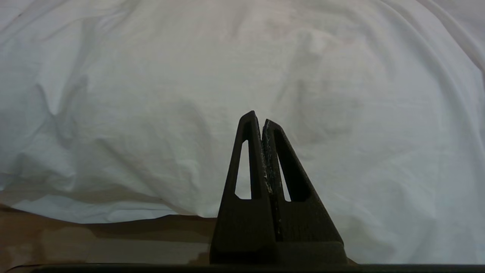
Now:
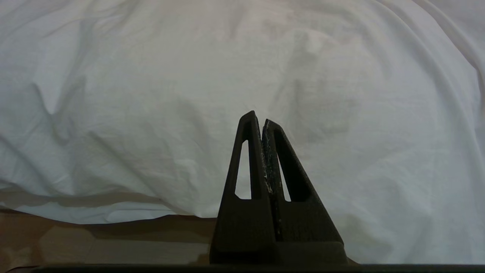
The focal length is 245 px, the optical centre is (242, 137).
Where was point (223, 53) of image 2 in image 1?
[226, 53]
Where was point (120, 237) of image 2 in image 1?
[122, 236]
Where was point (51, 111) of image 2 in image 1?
[54, 112]
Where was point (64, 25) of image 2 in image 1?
[66, 24]
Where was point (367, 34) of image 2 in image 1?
[371, 34]
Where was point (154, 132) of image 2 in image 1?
[156, 132]
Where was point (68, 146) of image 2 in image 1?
[70, 146]
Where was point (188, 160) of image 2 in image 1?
[189, 160]
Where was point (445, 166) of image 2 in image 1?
[449, 168]
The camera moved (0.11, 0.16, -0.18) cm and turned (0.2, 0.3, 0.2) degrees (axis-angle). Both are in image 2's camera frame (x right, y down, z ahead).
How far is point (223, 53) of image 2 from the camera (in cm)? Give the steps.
Match in image 1: (226, 53)
Lens distortion: small
Corrected for the turn = (226, 53) rotated by (-0.2, -0.3, -0.2) degrees = (224, 54)
Shift in x = 224 - 223 = 1 px, too small to triangulate
Depth by eye: about 31.9 cm
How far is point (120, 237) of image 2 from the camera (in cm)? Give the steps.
Match in image 1: (122, 236)
Lens distortion: small
Corrected for the turn = (122, 236) rotated by (-0.2, -0.3, -0.2) degrees = (121, 238)
Shift in x = 121 - 120 = 1 px, too small to triangulate
Depth by eye: about 74.5 cm
